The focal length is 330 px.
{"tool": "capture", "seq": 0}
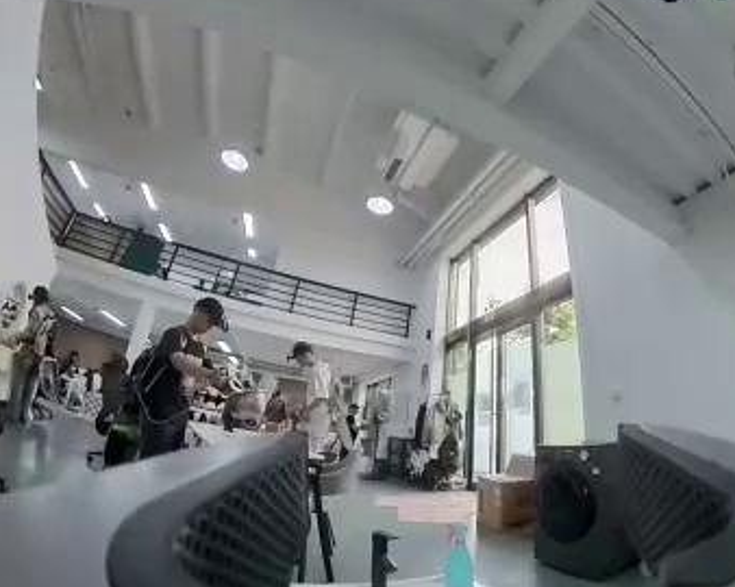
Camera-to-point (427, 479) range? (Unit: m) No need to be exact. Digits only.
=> 4.9
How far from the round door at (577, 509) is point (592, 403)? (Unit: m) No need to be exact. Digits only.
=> 1.3
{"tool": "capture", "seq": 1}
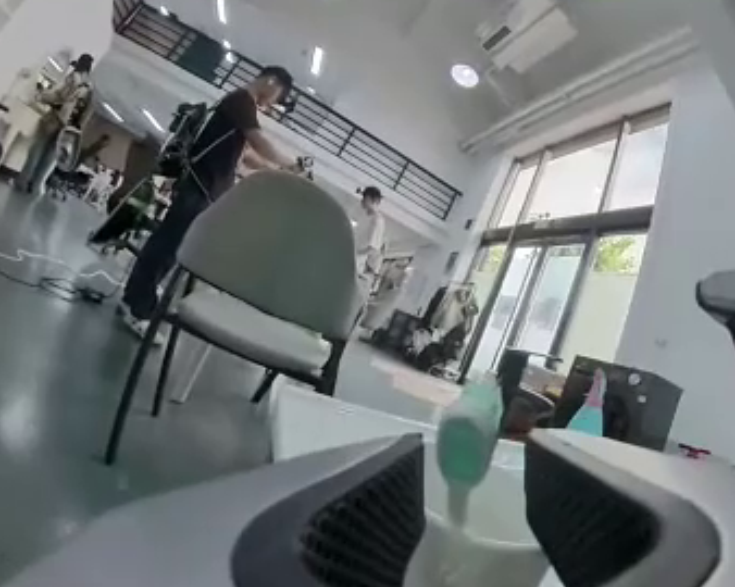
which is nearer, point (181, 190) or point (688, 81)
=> point (181, 190)
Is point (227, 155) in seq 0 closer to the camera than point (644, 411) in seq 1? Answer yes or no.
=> no
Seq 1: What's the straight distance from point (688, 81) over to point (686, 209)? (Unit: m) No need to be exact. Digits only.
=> 2.1
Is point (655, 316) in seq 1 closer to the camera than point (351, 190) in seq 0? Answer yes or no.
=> yes
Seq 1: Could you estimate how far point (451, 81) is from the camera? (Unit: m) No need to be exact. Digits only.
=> 6.0
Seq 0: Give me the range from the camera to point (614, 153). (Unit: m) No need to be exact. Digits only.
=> 1.7
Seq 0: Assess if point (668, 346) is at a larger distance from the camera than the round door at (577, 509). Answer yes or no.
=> yes
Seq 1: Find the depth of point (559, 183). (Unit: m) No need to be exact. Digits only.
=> 4.5
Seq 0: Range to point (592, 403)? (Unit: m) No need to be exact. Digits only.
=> 2.5
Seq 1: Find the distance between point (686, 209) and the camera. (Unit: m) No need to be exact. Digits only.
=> 2.0
